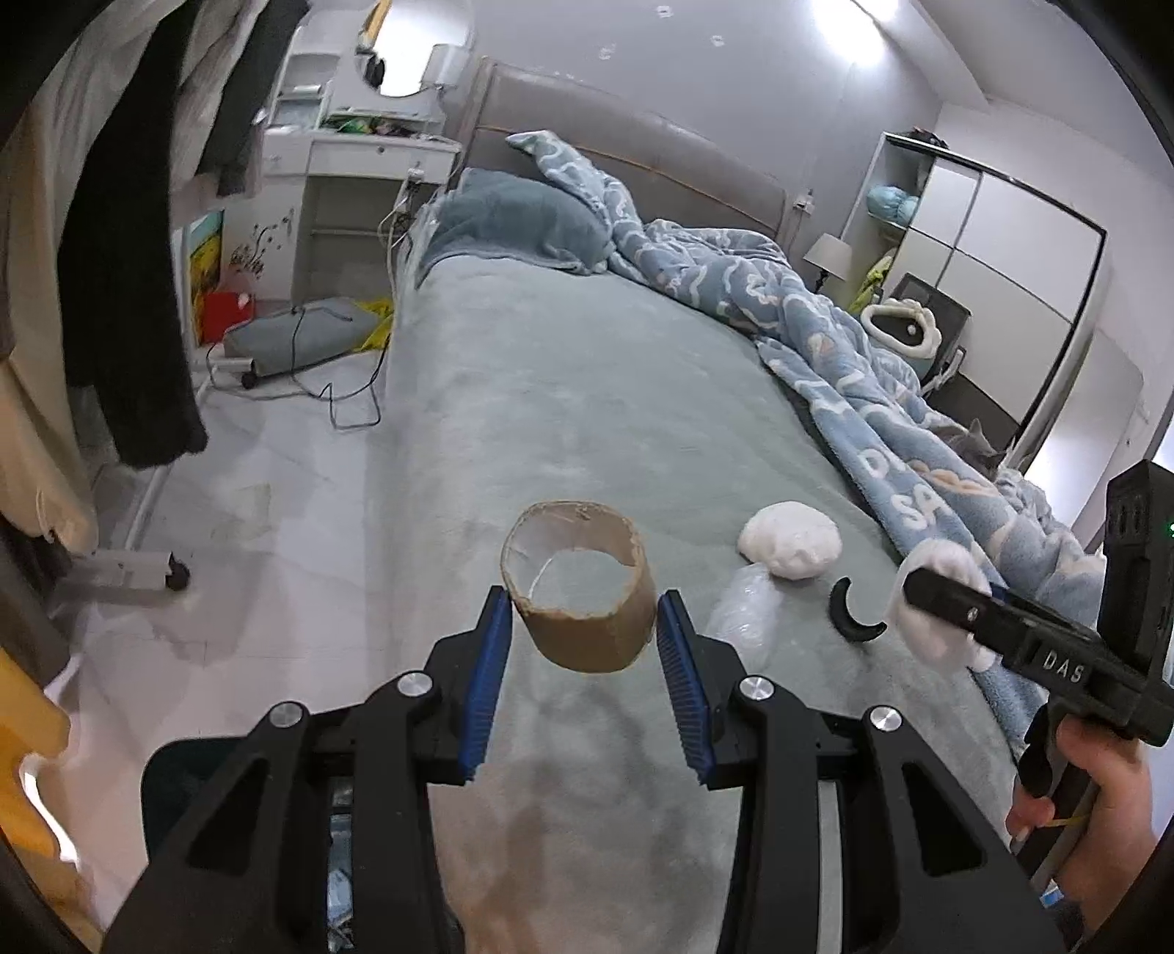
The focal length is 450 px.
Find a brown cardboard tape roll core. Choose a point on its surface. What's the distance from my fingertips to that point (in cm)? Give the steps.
Where the fingertips would meet: at (582, 604), depth: about 13.1 cm
Brown cardboard tape roll core: at (601, 641), depth: about 11.0 cm
Ahead = object depth - fingertip depth = 11.0 - 13.1 = -2.1 cm
Right of the fingertips: about 0.5 cm
Down from the fingertips: about 0.5 cm
Distance = sqrt(ahead^2 + right^2 + down^2) = sqrt((-2.1)^2 + 0.5^2 + 0.5^2) = 2.2 cm
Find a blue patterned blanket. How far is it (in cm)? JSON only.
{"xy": [862, 395], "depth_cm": 54.0}
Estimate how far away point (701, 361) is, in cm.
62.0
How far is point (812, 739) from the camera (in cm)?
6.1
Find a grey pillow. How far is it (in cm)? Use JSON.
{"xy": [499, 213], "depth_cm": 83.3}
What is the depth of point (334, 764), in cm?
6.1
